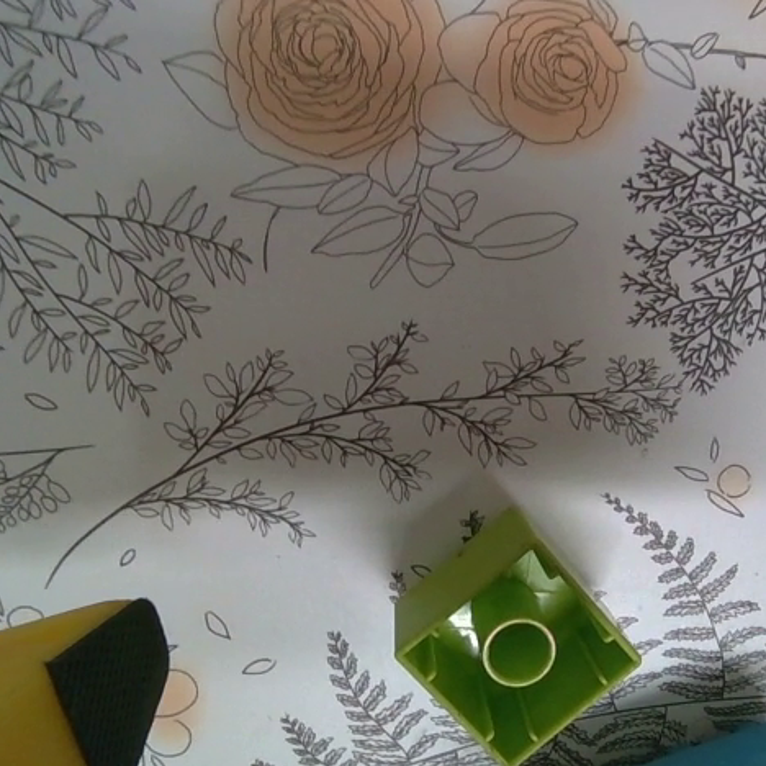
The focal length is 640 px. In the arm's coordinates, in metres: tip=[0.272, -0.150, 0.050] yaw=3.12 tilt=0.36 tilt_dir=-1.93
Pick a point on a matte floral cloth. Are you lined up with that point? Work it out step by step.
Matte floral cloth: at (308, 285)
Going straight down, the gripper lands at: (448, 553)
Gap right in the picture ~ -0.025 m
Gap up in the picture ~ 0.051 m
Picture right, in the arm's axes = (cos(yaw), sin(yaw)) = (cos(3.12), sin(3.12)) = (-1.000, 0.022)
Picture up, in the arm's axes = (-sin(yaw), cos(yaw)) = (-0.022, -1.000)
Move = gap right * picture right + gap up * picture up = -0.025 * (-1.000, 0.022) + 0.051 * (-0.022, -1.000) = (0.024, -0.052) m
New position = tip + move = (0.272, -0.150) + (0.024, -0.052) = (0.296, -0.202) m
Distance to move = sqrt(0.024**2 + (-0.052)**2) = 0.057 m
Lined up (within 0.02 m)? 0.057 >= 0.02, so no
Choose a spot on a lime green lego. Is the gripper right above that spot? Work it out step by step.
Lime green lego: at (501, 634)
Going straight down, the gripper lands at: (448, 553)
Gap right in the picture ~ 0.009 m
Gap up in the picture ~ -0.016 m
Picture right, in the arm's axes = (cos(yaw), sin(yaw)) = (cos(3.12), sin(3.12)) = (-1.000, 0.022)
Picture up, in the arm's axes = (-sin(yaw), cos(yaw)) = (-0.022, -1.000)
Move = gap right * picture right + gap up * picture up = 0.009 * (-1.000, 0.022) + (-0.016) * (-0.022, -1.000) = (-0.009, 0.016) m
New position = tip + move = (0.272, -0.150) + (-0.009, 0.016) = (0.263, -0.134) m
Distance to move = sqrt((-0.009)**2 + 0.016**2) = 0.018 m
Lined up (within 0.02 m)? 0.018 < 0.02, so yes
